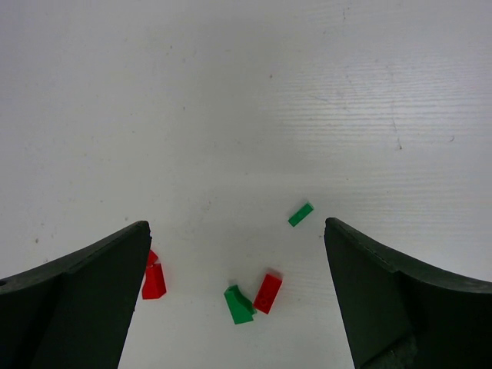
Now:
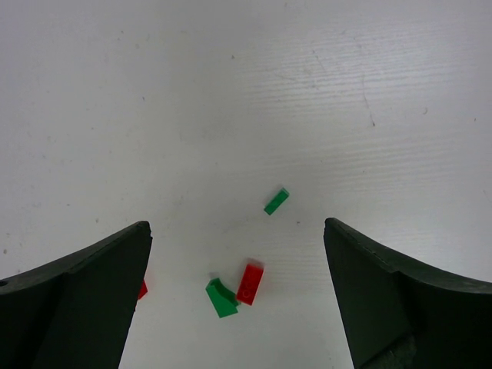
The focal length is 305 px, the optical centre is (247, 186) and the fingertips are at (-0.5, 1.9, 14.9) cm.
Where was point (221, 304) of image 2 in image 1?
[238, 310]
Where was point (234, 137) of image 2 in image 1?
[264, 150]
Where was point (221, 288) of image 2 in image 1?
[238, 295]
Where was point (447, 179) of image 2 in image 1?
[471, 206]
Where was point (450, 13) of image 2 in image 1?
[480, 49]
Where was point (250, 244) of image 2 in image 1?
[271, 254]
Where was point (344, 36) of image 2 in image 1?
[377, 64]
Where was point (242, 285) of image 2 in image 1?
[260, 294]
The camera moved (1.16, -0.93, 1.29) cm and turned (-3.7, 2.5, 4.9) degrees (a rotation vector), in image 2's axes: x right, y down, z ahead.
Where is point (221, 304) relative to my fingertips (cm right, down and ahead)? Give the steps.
Match in image 1: (238, 310)
Lens distortion: small
Without the rotation = (238, 310) rotated by (3.7, -2.5, -4.9) degrees = (235, 289)
Parallax in y = 289 − 304 = -15 px
Pixels from centre = 289 − 186 = 103 px
Depth = (focal length × move down − pixels from centre × move ahead) ÷ parallax = (305 × (-0.93) − 103 × 1.29) ÷ (-15) = (-283.65 − 132.87) ÷ (-15) = -416.52 ÷ (-15) = 27.8 cm
Right of the camera = (x − centre x) × depth ÷ focal length = (221 − 247) × 27.8 ÷ 305 = -2.4 cm
Down from the camera = (y − centre y) × depth ÷ focal length = (304 − 186) × 27.8 ÷ 305 = 10.8 cm
From the fingertips = (right, down, depth) − fingertips = (-2.4, 10.8, 27.8) − (-0.5, 1.9, 14.9) = (-1.9, 8.9, 12.9) cm
Between the fingers? no
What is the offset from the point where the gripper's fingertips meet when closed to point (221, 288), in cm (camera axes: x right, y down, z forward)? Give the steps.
Match in image 1: (238, 295)
Lens distortion: small
Without the rotation = (238, 295) rotated by (3.7, -2.5, -4.9) degrees = (233, 274)
Parallax in y = 274 − 288 = -14 px
Pixels from centre = 274 − 186 = 88 px
Depth = (focal length × move down − pixels from centre × move ahead) ÷ parallax = (305 × (-0.93) − 88 × 1.29) ÷ (-14) = (-283.65 − 113.52) ÷ (-14) = -397.17 ÷ (-14) = 28.4 cm
Right of the camera = (x − centre x) × depth ÷ focal length = (221 − 247) × 28.4 ÷ 305 = -2.4 cm
Down from the camera = (y − centre y) × depth ÷ focal length = (288 − 186) × 28.4 ÷ 305 = 9.5 cm
From the fingertips = (right, down, depth) − fingertips = (-2.4, 9.5, 28.4) − (-0.5, 1.9, 14.9) = (-1.9, 7.6, 13.5) cm
Between the fingers? no
